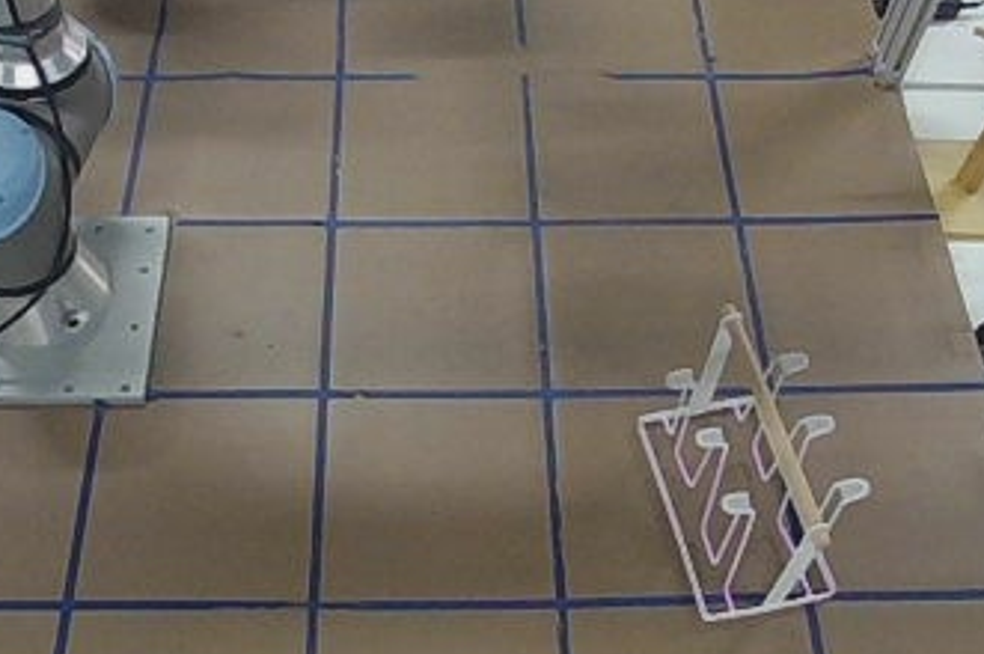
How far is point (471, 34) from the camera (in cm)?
145.9
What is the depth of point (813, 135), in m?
1.362
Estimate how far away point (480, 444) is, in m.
1.150
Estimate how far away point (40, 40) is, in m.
1.038
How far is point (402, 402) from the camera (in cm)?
117.7
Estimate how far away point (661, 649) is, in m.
1.039
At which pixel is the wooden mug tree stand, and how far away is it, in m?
(982, 182), 1.395 m
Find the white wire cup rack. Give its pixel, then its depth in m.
(729, 459), 1.140 m
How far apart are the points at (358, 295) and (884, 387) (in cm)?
58.5
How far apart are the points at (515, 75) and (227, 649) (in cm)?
82.9
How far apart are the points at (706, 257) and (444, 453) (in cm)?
39.8
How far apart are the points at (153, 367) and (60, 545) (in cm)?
22.1
